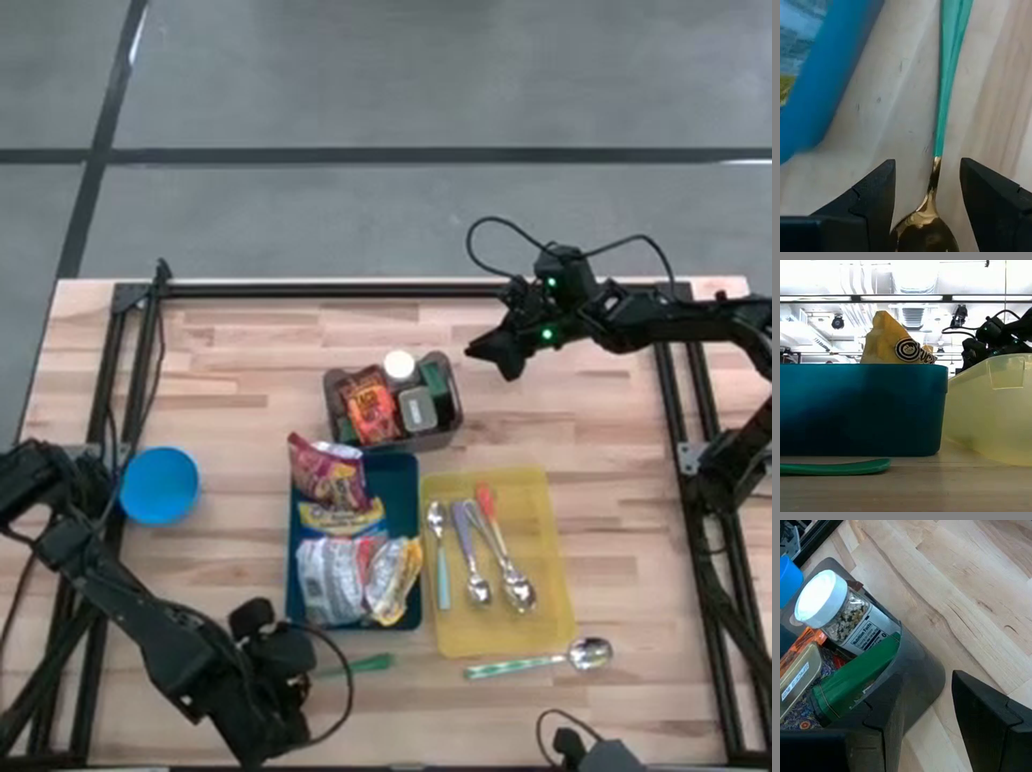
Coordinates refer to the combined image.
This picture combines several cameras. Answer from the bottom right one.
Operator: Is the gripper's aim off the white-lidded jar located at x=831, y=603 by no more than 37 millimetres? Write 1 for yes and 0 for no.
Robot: 0
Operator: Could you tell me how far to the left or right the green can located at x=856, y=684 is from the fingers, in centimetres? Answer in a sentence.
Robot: The left-right offset of the green can located at x=856, y=684 with respect to the end effector is 4.7 centimetres to the left.
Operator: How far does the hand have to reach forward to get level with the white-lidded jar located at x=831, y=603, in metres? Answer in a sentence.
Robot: The forward offset of the white-lidded jar located at x=831, y=603 from the gripper's fingertips along the approach axis is 0.064 metres.
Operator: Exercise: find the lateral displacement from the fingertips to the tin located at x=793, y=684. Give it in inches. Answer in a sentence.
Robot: Centering the tool tip on the tin located at x=793, y=684 calls for a sideways translation of 4.2 inches to the left.
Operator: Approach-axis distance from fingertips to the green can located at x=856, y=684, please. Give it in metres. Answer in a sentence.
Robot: In the gripper's forward direction, the gap from the tips to the green can located at x=856, y=684 measures 0.037 metres.
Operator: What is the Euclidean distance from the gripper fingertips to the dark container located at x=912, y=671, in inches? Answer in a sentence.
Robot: The distance separating the dark container located at x=912, y=671 from the fingertips is 2.0 inches.
